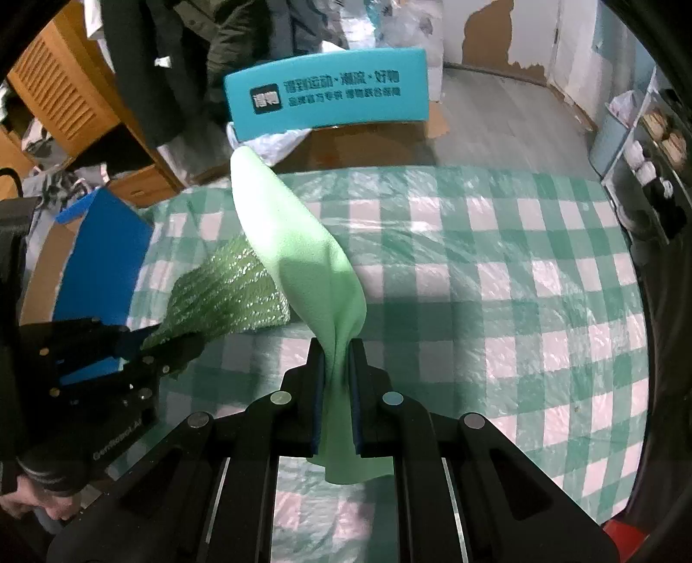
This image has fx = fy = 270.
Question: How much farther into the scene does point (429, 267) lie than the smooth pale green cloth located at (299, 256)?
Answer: Behind the smooth pale green cloth located at (299, 256), at a greater camera distance, sits point (429, 267), by 11.8cm.

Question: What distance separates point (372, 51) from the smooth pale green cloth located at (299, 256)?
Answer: The vector from point (372, 51) to the smooth pale green cloth located at (299, 256) has a length of 39.9cm.

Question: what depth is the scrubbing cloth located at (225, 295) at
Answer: The distance from the camera to the scrubbing cloth located at (225, 295) is 16.1cm.

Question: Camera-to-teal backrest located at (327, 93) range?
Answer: From the lens, the teal backrest located at (327, 93) is about 35.7cm away.

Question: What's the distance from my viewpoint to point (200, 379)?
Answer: Seen from the camera, point (200, 379) lies at a depth of 22.1cm.

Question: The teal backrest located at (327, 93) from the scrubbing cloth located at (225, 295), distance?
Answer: Measured point to point, the teal backrest located at (327, 93) and the scrubbing cloth located at (225, 295) are 37.3cm apart.

